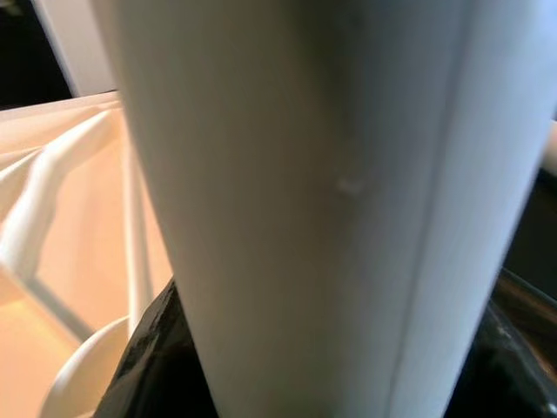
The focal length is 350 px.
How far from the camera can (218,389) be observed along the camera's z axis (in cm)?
6.3

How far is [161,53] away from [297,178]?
2.3 cm

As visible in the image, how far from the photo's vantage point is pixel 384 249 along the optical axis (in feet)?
0.164

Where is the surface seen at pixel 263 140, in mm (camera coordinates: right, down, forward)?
(-2, -8, 46)

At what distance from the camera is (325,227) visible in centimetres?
4.9

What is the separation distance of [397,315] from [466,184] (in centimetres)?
2.2

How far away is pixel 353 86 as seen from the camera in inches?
1.69

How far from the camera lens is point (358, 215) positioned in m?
0.048

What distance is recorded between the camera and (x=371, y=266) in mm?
51

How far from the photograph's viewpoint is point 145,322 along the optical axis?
65mm

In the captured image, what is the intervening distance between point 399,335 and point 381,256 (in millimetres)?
15

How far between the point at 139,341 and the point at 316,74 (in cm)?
5.4

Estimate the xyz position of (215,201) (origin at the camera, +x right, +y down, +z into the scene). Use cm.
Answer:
(-0.9, 0.0, 5.0)

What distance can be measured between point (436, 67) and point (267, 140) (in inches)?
0.90

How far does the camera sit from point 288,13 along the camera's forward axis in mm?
40

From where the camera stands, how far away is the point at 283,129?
0.045 metres

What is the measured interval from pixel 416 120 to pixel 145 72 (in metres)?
0.036

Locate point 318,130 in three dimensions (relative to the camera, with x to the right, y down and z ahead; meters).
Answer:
(0.005, -0.009, 0.044)
